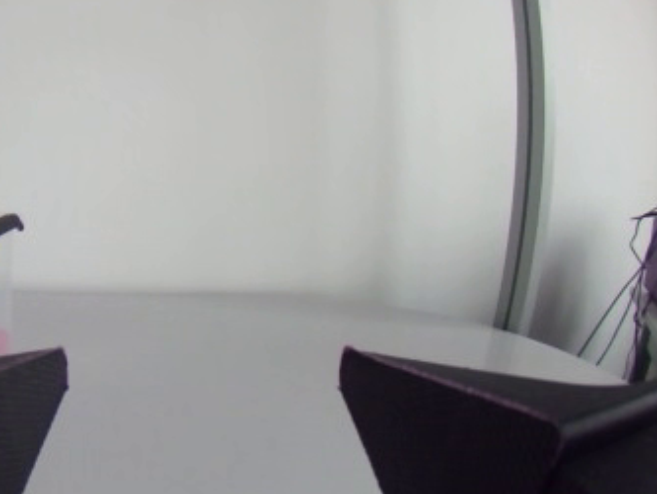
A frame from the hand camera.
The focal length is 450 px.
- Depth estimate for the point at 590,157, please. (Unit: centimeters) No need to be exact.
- 103 cm.
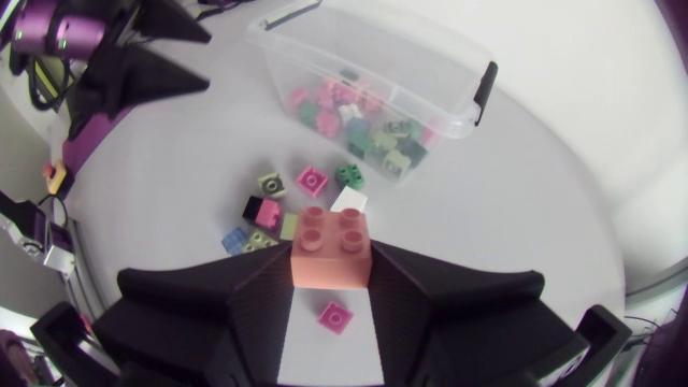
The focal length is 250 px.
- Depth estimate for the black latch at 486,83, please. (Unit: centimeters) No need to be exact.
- 20 cm.
